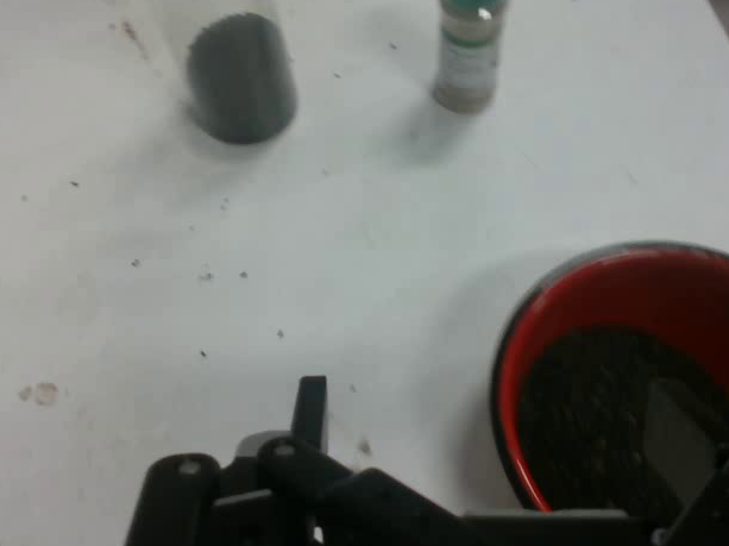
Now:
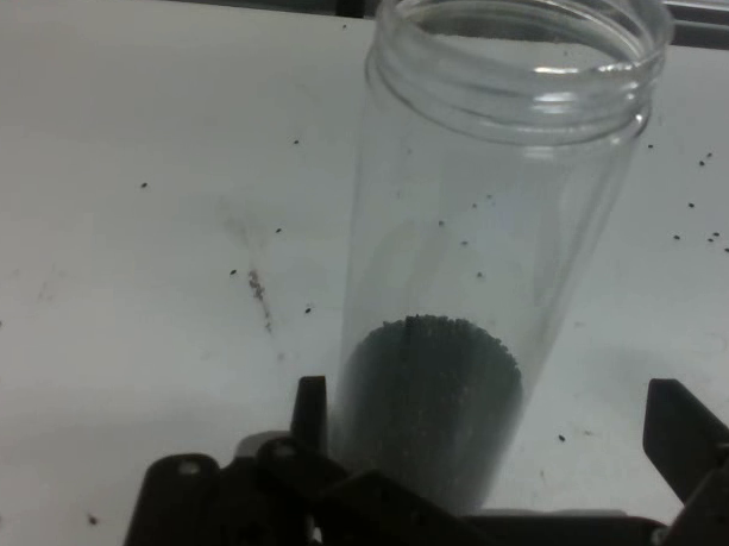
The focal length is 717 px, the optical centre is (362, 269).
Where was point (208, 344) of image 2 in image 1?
[108, 76]
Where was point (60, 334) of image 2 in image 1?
[14, 94]
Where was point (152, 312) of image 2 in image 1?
[66, 65]
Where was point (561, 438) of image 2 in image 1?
[336, 75]
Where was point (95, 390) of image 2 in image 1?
[49, 120]
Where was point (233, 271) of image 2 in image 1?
[110, 25]
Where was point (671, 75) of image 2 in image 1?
out of view
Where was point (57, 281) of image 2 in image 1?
out of view
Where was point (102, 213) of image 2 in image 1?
[10, 8]
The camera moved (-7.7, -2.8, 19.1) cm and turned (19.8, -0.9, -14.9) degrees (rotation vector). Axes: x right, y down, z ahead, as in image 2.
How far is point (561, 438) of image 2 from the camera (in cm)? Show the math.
Match in image 1: (336, 75)
Lens distortion: small
With the camera's turn undone = (336, 75) rotated by (-19.8, 0.9, 14.9) degrees = (365, 326)
Shift in x = 365 - 561 = -196 px
Pixels from centre = 365 - 362 = 3 px
Depth = (focal length × move right - pixels from centre × move ahead) / shift = (717 × (-7.7) - 3 × 19.1) / (-196) = (-5520.9 - 57.3) / (-196) = -5578.2 / (-196) = 28.5 cm
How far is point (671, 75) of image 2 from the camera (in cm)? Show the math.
Match in image 1: out of view, so can't triangulate
Estimated depth ≈ 50.4 cm
